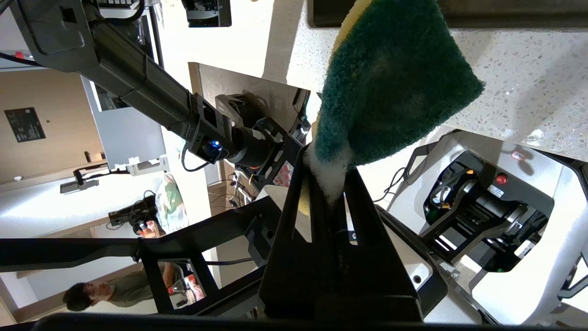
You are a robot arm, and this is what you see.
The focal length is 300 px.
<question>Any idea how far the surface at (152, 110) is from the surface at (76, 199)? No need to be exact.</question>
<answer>3255 mm</answer>
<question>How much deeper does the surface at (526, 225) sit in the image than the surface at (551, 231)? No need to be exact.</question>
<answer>146 mm</answer>
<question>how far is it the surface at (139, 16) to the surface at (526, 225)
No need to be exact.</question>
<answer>1515 mm</answer>
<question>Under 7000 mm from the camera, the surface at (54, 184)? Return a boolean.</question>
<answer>true</answer>
